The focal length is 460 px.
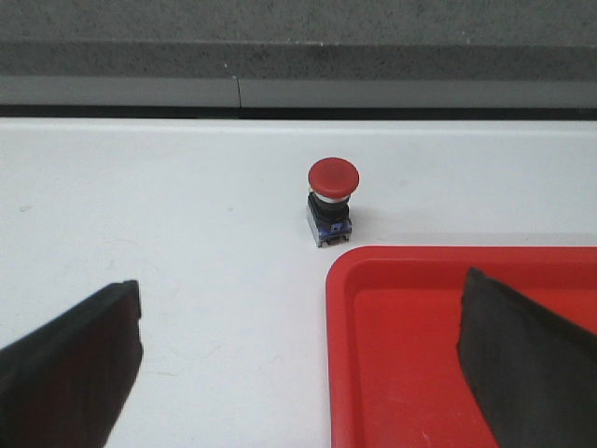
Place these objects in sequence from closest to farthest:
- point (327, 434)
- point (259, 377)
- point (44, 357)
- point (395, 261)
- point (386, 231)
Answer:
point (44, 357) < point (327, 434) < point (259, 377) < point (395, 261) < point (386, 231)

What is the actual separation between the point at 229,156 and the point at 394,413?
272 millimetres

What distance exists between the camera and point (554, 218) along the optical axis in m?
0.413

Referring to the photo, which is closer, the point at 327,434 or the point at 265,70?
the point at 327,434

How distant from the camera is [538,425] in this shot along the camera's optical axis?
7.6cm

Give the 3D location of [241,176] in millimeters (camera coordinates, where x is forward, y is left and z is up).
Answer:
(440, 56, 25)

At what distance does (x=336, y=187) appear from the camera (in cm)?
33.9

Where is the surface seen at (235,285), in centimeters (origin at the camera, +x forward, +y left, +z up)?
(37.3, 5.2, -6.7)

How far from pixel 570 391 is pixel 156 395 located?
0.309 m

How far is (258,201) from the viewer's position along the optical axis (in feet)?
1.393

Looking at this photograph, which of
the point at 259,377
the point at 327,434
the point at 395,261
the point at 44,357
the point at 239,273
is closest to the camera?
the point at 44,357

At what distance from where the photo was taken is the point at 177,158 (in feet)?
1.487

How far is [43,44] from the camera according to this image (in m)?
0.407

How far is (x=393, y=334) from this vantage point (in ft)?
1.143

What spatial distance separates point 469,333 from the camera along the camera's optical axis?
97mm

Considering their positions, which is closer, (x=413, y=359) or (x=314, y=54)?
(x=413, y=359)

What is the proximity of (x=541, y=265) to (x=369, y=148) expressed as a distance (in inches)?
7.45

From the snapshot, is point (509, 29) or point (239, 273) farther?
point (509, 29)

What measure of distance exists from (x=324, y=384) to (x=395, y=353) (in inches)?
2.26

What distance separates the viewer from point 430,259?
0.353m

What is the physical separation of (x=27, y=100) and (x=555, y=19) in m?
0.527

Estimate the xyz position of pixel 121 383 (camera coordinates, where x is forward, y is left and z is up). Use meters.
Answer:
(0.090, 0.035, -0.035)

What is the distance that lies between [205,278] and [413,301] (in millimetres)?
169
